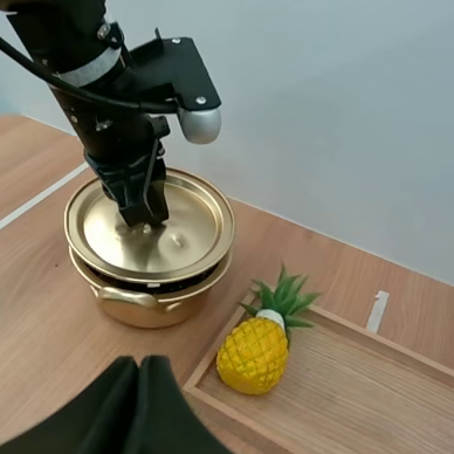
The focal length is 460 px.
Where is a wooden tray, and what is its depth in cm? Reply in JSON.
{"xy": [389, 428], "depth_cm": 40.1}
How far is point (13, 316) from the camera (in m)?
0.469
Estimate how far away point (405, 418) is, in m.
0.410
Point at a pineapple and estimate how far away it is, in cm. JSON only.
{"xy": [253, 353], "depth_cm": 38.1}
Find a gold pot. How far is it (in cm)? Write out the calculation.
Pixel: (149, 276)
Endpoints: (73, 260), (232, 240)
Size in pixels = sqrt((232 - 73)**2 + (260 - 240)**2) = 160 px
True size ~ 15.3 cm
Distance from the camera = focal length * true size / size in pixels = 460 * 15.3 / 160 = 44.0 cm
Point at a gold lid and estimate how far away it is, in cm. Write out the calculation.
Pixel: (174, 250)
Endpoints: (68, 238), (233, 217)
Size in pixels = sqrt((233 - 68)**2 + (238 - 217)**2) = 166 px
True size ~ 16.5 cm
Distance from the camera = focal length * true size / size in pixels = 460 * 16.5 / 166 = 45.7 cm
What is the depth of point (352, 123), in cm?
50.2
